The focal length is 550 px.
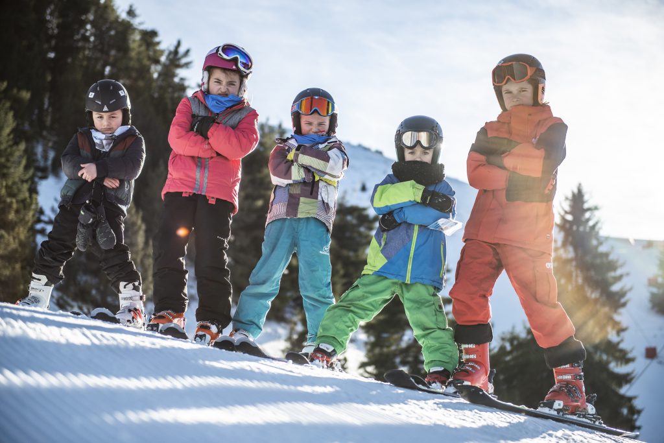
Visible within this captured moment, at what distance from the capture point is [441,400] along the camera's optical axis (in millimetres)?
3072

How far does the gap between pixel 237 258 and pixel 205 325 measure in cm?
1982

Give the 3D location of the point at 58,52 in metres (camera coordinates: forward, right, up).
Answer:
(35.19, -17.51, 10.80)

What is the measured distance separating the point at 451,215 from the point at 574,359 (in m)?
1.25

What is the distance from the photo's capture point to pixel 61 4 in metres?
35.5

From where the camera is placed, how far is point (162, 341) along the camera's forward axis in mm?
2623

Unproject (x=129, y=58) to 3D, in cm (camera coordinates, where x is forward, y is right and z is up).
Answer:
(3722, -1373, 1103)

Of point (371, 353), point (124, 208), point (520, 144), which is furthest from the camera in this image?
point (371, 353)

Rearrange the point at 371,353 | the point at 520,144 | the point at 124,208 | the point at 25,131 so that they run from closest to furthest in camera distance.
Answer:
the point at 520,144, the point at 124,208, the point at 371,353, the point at 25,131

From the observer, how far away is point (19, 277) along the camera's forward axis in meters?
17.0

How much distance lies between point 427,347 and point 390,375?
0.52 meters

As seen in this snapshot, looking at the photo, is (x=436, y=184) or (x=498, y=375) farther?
(x=498, y=375)

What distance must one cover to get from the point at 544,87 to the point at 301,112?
188 centimetres

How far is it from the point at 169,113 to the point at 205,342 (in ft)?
115

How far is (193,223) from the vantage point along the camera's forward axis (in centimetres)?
420

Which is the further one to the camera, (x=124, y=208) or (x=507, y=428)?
(x=124, y=208)

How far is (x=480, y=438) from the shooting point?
234 cm

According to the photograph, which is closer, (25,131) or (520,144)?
(520,144)

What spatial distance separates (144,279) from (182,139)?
58.8 feet

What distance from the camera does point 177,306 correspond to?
396 cm

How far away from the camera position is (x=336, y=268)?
20.6 meters

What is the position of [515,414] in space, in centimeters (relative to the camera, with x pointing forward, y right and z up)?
(321, 107, -113)

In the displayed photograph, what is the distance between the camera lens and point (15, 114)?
1043 inches
